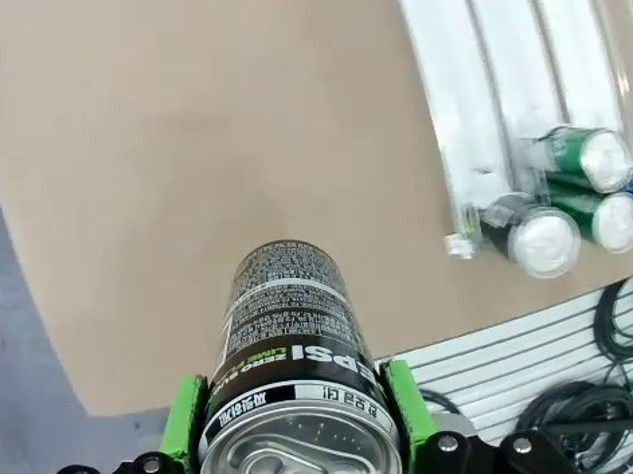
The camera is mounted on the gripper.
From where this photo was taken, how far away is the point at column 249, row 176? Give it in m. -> Around 0.479 m.
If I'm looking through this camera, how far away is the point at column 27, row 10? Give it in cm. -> Around 43.0 cm.
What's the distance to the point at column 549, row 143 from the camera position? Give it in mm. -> Around 400 mm.
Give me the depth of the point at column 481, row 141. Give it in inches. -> Around 18.4 in.
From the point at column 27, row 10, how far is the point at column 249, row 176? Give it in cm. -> Around 31.9 cm.
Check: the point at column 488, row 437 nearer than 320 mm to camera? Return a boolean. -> False
